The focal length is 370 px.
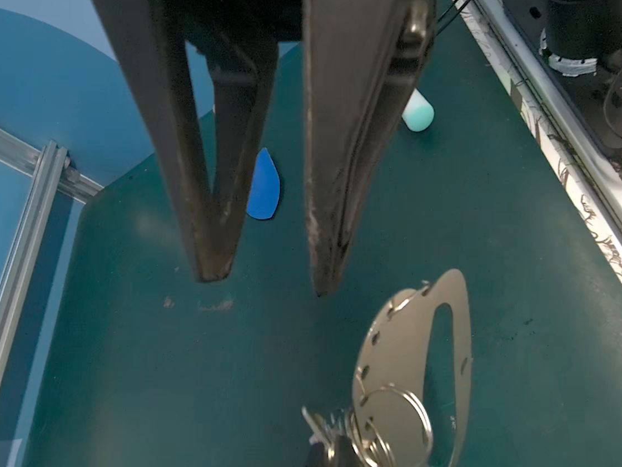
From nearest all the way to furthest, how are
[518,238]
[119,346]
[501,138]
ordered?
[518,238] < [501,138] < [119,346]

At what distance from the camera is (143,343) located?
469mm

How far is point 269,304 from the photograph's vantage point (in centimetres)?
38.1

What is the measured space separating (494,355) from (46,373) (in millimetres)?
620

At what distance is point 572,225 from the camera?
25.7cm

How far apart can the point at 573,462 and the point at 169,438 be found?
0.354 meters

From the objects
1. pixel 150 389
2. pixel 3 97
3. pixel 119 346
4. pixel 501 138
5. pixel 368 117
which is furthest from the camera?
pixel 3 97

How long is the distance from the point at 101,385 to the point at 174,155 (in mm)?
504

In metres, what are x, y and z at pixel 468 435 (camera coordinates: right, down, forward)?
(0.105, 0.125, 0.241)

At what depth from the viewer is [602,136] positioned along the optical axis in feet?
0.839

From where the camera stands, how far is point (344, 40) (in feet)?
0.221

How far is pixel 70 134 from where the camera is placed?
25.55 inches

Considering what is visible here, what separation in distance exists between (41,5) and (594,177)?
0.644 metres

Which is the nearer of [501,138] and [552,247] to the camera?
[552,247]

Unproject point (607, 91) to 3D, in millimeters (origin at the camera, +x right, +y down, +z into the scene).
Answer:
(216, -96, 265)

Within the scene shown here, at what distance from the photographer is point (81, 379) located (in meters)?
0.512

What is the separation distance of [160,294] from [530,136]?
0.442 metres

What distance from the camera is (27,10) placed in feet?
1.663

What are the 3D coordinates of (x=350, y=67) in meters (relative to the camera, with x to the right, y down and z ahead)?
(0.007, -0.028, 0.069)

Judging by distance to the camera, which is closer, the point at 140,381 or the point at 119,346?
the point at 140,381

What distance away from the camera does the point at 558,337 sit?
23.5 centimetres

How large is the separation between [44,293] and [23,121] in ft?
0.843

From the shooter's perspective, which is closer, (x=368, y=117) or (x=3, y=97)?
(x=368, y=117)
